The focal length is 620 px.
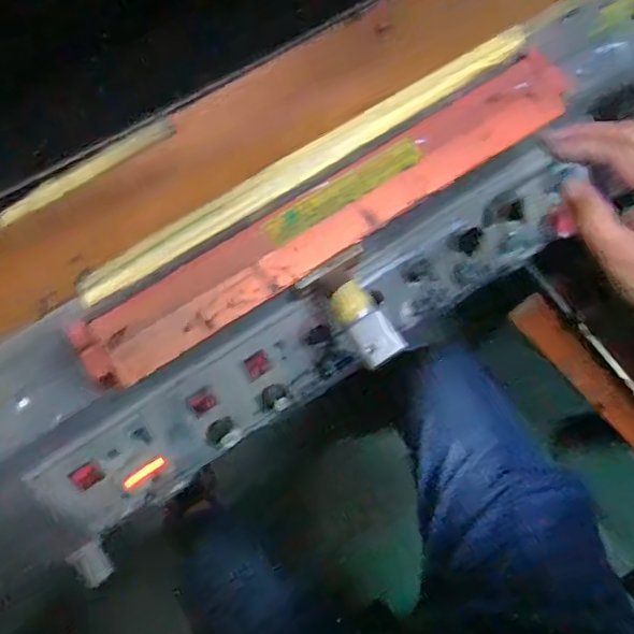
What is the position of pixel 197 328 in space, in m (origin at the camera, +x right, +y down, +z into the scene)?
(-0.079, 0.007, 0.406)

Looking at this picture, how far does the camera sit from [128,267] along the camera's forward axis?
0.401 m

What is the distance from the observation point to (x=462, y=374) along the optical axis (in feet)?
2.276

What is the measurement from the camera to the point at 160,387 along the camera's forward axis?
54.2 cm

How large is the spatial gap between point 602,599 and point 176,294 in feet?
1.680

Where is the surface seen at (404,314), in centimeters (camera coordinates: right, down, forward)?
(9.0, -0.3, 63.6)

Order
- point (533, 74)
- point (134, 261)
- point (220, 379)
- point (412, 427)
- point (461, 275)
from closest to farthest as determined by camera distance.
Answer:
point (134, 261) < point (533, 74) < point (220, 379) < point (461, 275) < point (412, 427)

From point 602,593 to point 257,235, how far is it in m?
0.494

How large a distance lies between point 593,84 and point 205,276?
0.474 m

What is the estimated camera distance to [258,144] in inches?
19.39

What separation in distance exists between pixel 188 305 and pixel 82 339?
7.3cm

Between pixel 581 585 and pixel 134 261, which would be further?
pixel 581 585

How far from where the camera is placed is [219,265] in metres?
0.410

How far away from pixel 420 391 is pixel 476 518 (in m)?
0.149

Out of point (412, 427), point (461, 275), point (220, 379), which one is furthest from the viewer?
point (412, 427)

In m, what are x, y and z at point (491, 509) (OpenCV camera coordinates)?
(0.189, 0.209, 0.668)

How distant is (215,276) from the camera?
40.9 centimetres

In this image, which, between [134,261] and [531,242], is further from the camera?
[531,242]

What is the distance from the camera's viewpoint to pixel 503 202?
58.0 cm

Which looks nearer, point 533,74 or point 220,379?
point 533,74

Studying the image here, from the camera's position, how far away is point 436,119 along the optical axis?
0.431 meters

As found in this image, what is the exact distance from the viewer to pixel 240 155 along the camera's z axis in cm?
49.5

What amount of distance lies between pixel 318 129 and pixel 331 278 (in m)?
0.123
